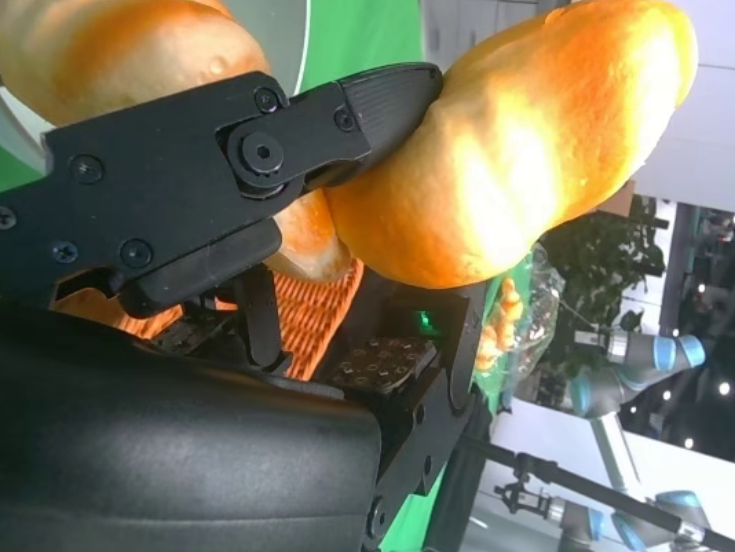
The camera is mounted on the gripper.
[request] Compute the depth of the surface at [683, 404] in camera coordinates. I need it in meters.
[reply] 5.288
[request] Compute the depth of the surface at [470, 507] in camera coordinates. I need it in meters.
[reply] 1.330
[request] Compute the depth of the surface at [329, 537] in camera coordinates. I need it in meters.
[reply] 0.069
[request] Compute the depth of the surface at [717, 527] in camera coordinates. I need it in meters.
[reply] 1.653
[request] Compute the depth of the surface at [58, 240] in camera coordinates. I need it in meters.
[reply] 0.065
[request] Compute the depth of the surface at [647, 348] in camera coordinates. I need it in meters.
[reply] 1.172
